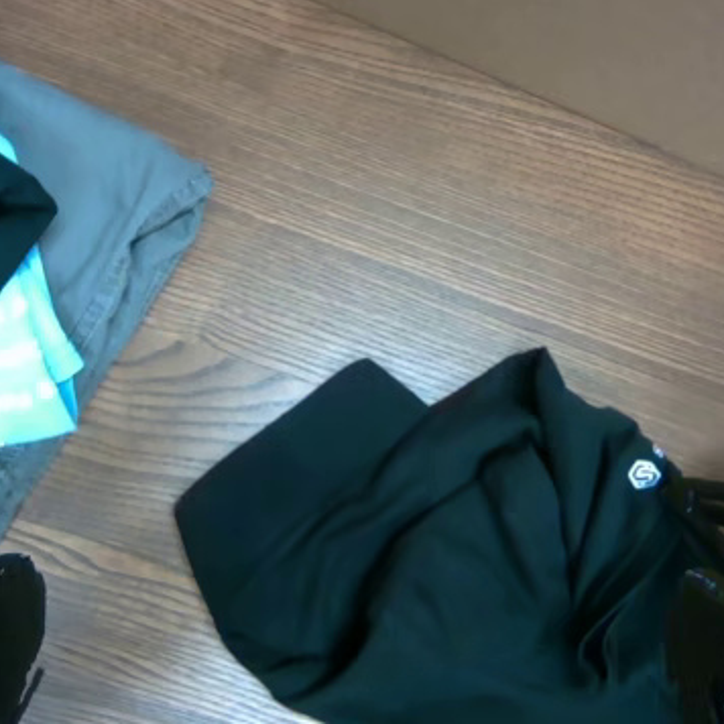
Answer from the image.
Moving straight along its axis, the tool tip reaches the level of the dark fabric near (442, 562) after 221 mm.
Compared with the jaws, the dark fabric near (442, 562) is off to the right.
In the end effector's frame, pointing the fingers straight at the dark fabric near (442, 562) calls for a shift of 47 mm right and 201 mm down.
